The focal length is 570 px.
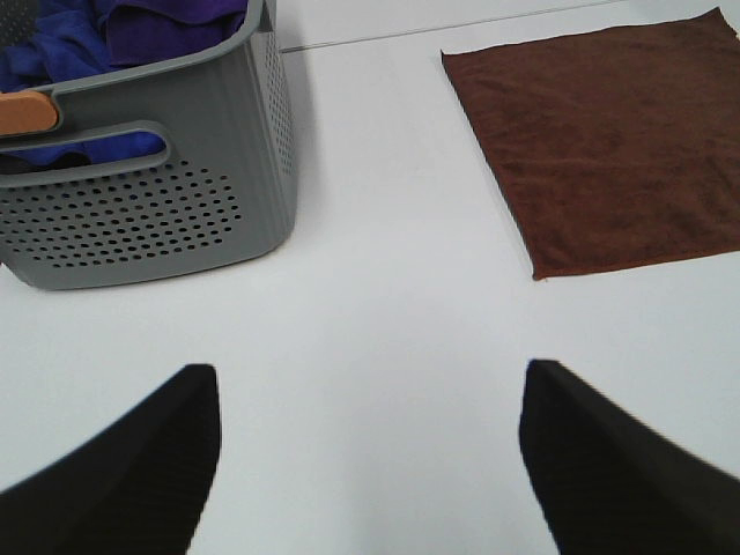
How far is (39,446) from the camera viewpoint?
1.266 ft

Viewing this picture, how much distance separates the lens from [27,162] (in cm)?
36.0

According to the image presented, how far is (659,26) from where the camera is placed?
2.202 ft

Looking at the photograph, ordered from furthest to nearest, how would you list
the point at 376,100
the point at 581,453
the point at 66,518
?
the point at 376,100 > the point at 581,453 > the point at 66,518

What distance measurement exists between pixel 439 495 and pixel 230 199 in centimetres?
24.1

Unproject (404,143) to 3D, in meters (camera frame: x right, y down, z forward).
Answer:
(0.036, -0.107, 0.566)

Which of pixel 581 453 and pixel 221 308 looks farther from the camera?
pixel 221 308

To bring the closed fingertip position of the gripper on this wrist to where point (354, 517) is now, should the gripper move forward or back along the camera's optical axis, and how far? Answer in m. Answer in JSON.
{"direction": "forward", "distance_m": 0.223}

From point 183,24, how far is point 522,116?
0.335 m

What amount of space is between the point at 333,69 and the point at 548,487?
0.613 m

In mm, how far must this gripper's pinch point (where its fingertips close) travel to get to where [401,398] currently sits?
279

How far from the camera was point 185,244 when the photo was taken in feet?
1.438

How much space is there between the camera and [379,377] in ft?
1.319

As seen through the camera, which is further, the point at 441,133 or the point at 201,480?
the point at 441,133

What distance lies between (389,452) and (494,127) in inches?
13.57

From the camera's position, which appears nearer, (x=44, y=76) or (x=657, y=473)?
(x=657, y=473)

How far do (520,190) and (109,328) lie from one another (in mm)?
362

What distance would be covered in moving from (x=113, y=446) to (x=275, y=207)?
1.197 feet

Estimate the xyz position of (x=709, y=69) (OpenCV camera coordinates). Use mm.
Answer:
(362, -193, 610)

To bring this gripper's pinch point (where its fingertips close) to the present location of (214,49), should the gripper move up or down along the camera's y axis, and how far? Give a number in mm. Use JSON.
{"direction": "up", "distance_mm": 147}

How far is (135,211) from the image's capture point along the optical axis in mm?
400

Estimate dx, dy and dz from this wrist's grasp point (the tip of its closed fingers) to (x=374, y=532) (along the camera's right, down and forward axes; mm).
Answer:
(4, 133, 217)

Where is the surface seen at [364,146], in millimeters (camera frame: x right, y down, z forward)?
(-3, -105, 568)

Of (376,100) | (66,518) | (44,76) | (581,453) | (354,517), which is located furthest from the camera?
(376,100)

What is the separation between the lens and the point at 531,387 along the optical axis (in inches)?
4.48

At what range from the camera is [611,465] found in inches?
3.27

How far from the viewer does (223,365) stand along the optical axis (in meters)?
0.416
